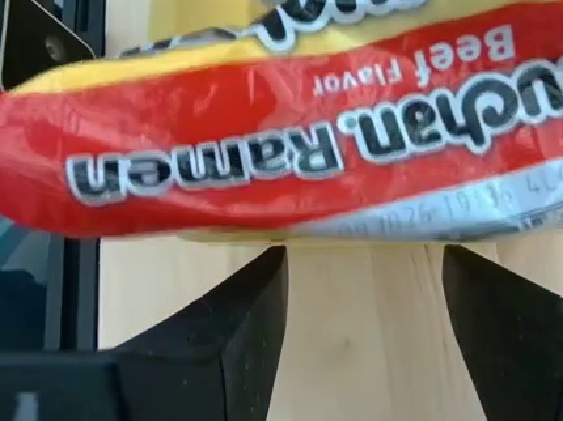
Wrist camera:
Horizontally speaking, is the yellow-and-red packet at [478, 106] right of the tool tip?
[a] No
[b] Yes
b
In the image seen by the wrist camera, must the arm shift upward or downward to aim at the yellow-and-red packet at [478, 106]?
[a] down
[b] up
b
Compute the depth of the yellow-and-red packet at [478, 106] in camera coordinates.
[a] 6.5 cm
[b] 3.9 cm
[c] 2.4 cm
a
